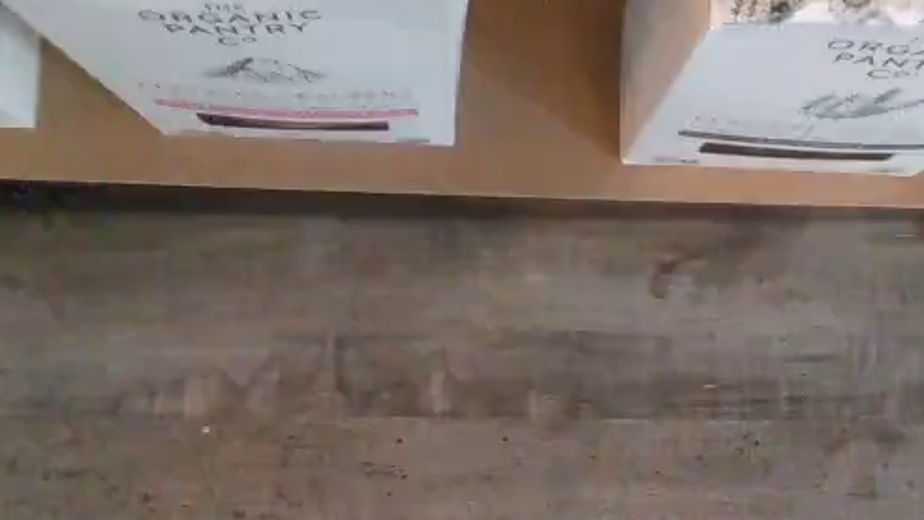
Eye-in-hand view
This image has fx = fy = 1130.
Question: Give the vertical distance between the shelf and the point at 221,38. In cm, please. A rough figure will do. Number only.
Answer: 15

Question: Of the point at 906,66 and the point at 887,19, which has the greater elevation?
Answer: point at 887,19

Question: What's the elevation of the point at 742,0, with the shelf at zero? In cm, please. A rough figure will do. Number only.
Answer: 18

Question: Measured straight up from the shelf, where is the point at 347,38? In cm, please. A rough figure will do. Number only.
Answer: 15

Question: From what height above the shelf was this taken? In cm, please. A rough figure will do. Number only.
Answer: 46

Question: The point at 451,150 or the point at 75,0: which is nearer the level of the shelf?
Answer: point at 451,150

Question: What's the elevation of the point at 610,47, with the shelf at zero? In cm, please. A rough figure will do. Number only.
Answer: 0

